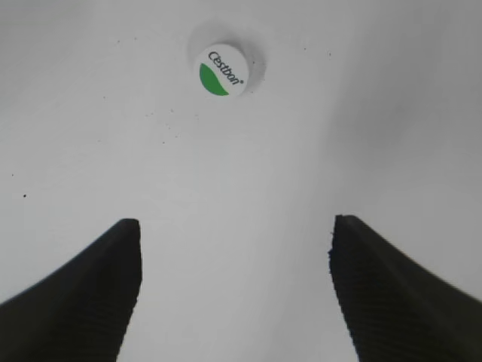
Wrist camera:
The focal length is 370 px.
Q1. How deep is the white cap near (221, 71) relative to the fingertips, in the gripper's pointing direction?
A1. Approximately 3.9 in

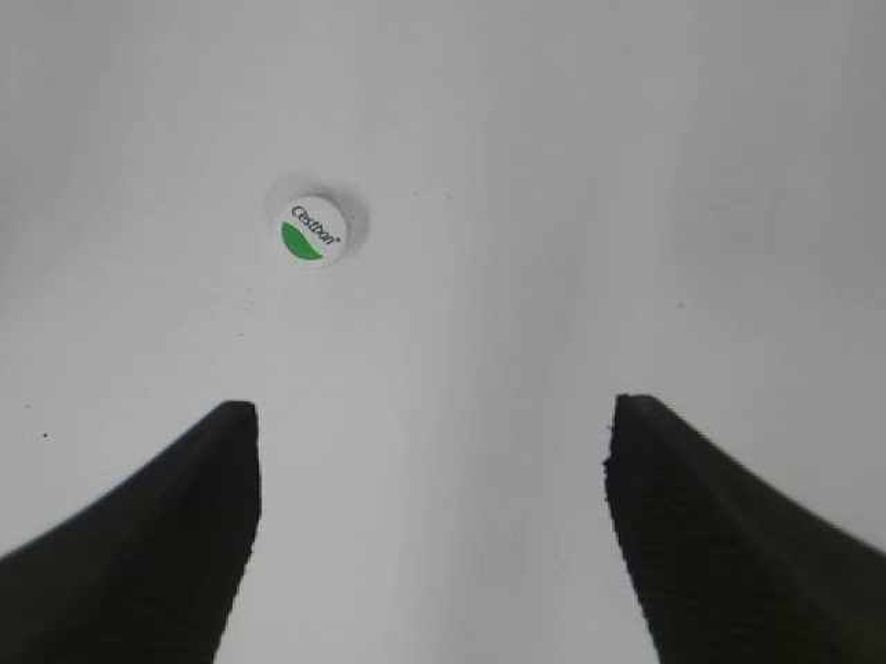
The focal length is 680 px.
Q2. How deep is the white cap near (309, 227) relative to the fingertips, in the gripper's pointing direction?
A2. Approximately 6.9 in

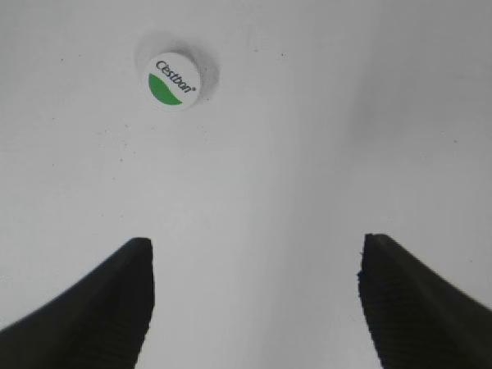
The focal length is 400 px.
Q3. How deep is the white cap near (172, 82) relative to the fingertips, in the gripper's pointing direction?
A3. Approximately 4.4 in

